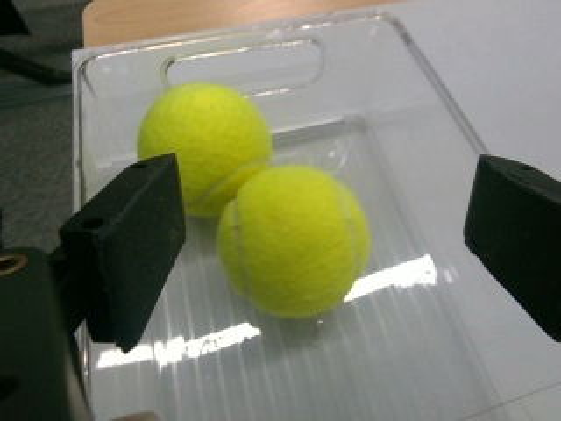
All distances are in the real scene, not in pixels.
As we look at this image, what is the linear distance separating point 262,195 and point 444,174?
0.14m

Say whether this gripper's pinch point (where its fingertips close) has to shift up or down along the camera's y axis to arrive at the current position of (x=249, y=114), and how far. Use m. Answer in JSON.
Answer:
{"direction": "up", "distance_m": 0.041}

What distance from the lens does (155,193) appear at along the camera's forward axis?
0.09m

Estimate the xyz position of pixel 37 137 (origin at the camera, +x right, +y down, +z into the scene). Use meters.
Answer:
(-0.683, -0.206, 1.106)

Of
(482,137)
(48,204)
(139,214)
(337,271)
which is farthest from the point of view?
(48,204)

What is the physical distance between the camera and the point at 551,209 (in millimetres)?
74

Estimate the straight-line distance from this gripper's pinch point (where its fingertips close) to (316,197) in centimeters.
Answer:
4.0

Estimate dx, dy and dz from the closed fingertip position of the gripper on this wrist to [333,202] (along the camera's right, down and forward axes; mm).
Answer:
(10, 2, 41)

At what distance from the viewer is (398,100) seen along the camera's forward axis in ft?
0.85

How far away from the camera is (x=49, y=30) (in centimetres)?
133.8

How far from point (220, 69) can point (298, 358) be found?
19.6cm

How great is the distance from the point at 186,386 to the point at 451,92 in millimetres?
252

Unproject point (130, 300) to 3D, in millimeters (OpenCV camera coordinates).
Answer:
(-31, 19, 80)

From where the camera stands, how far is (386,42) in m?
0.21

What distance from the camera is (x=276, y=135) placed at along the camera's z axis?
0.808ft

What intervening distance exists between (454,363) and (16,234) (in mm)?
1067

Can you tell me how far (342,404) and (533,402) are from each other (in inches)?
3.56

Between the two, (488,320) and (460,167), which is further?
(460,167)

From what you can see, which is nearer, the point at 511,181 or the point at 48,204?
the point at 511,181

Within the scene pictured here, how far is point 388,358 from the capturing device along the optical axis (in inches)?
7.07

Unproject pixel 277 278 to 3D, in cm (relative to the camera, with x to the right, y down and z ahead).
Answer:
(-0.1, 2.6, 14.6)

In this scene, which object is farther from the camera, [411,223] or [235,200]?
[411,223]

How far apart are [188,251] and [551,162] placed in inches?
9.20

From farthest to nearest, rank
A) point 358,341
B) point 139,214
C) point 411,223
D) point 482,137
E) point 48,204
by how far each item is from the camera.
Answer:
point 48,204 > point 482,137 > point 411,223 > point 358,341 > point 139,214

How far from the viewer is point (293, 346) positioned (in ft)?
0.60

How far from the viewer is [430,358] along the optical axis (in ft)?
0.59

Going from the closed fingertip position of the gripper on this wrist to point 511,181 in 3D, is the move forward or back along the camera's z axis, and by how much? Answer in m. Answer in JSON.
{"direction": "back", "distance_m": 0.024}
